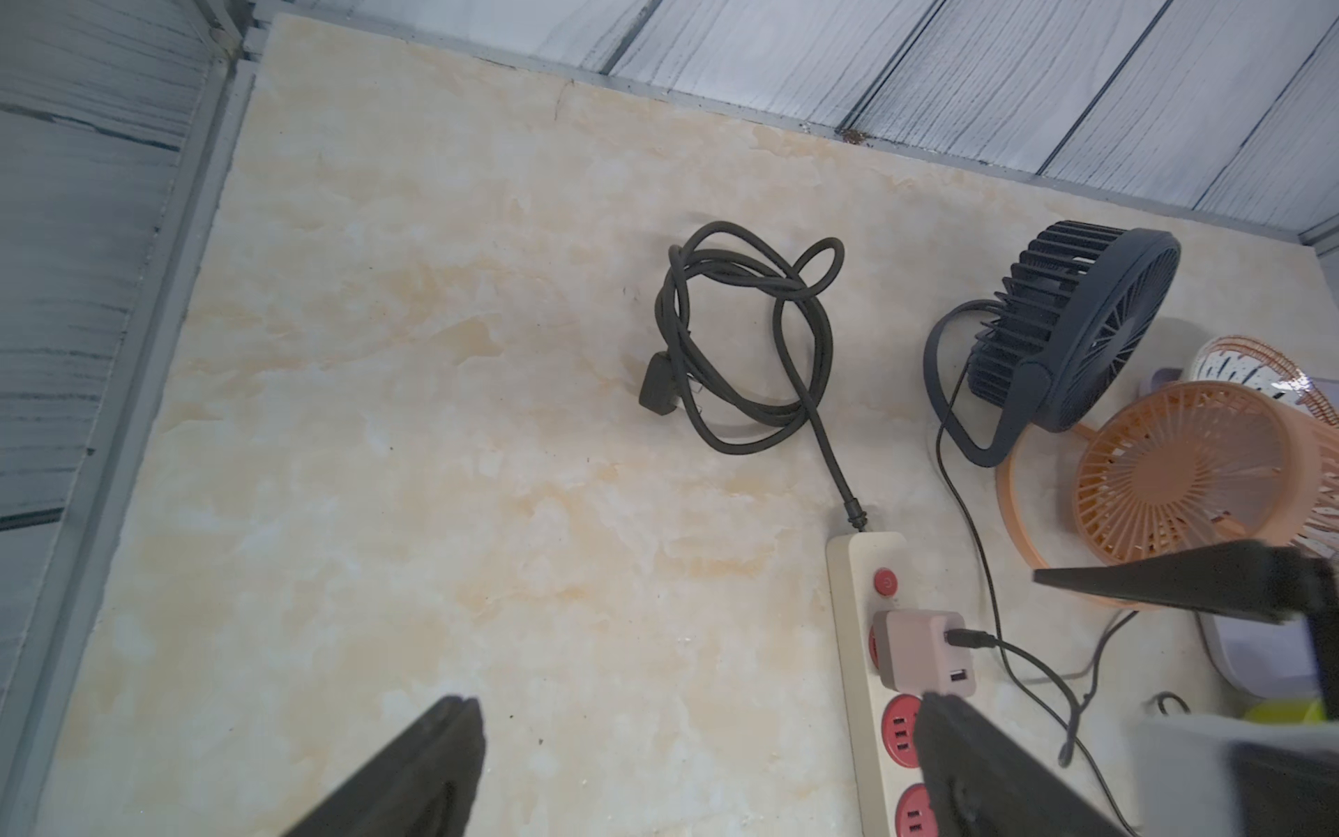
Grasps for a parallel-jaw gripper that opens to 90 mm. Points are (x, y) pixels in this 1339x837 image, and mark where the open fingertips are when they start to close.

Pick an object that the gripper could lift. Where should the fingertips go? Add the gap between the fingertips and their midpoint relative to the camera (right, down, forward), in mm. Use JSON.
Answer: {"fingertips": [[761, 382], [844, 376]], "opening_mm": 68, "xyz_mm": [89, -42, 345]}

